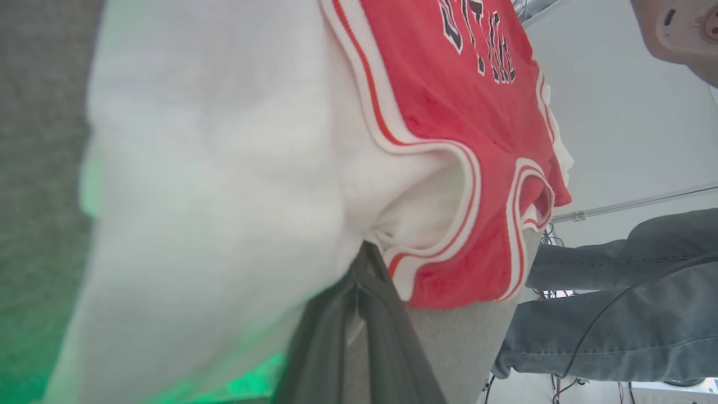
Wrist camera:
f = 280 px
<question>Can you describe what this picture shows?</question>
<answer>A gripper is working with clothing on a grey surface, with someone's legs in grey trousers and a pale wall in the background.</answer>
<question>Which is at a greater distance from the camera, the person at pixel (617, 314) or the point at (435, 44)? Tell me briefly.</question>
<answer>The person at pixel (617, 314) is the more distant one.</answer>
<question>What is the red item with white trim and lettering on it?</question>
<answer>A sleeveless sports jersey</answer>
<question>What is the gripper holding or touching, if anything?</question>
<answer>The gripper's dark jaws are touching white fabric.</answer>
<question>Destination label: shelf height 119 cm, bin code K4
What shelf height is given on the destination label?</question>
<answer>119 cm</answer>
